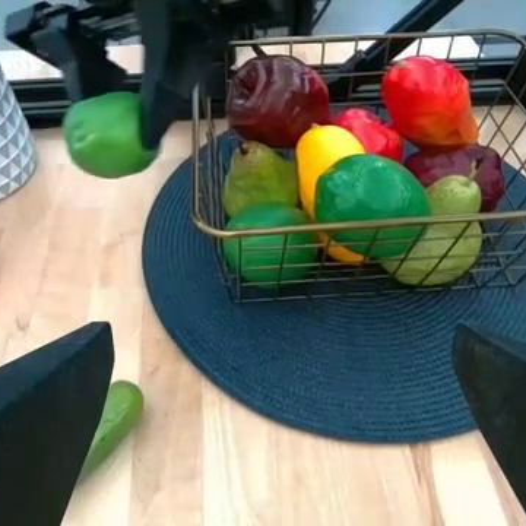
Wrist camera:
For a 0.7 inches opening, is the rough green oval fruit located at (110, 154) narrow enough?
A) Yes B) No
B)
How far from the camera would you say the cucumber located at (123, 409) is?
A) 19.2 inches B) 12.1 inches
B)
